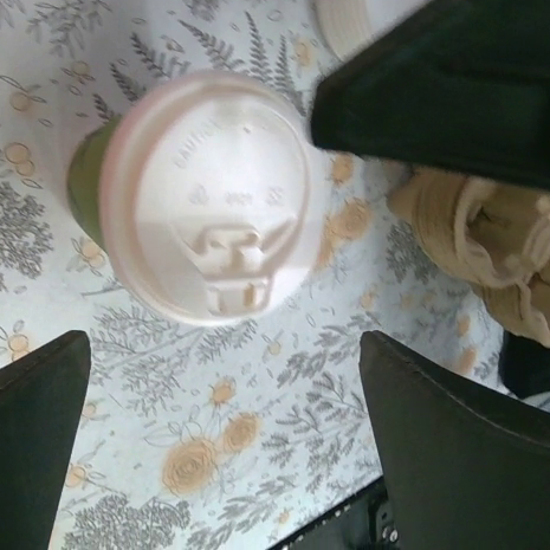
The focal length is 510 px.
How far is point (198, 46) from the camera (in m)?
0.28
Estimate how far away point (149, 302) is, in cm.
17.2
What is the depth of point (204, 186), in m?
0.17
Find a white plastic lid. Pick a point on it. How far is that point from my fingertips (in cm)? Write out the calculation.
Where the fingertips would meet: pixel (226, 335), depth ≈ 14.9 cm
White plastic lid: pixel (212, 183), depth ≈ 16.8 cm
Forward = object depth - fingertip depth = 16.8 - 14.9 = 1.9 cm
Right of the fingertips ≈ -0.5 cm
Down from the fingertips ≈ -4.8 cm
Distance = √(forward² + right² + down²) = √(1.9² + (-0.5)² + (-4.8)²) = 5.2 cm
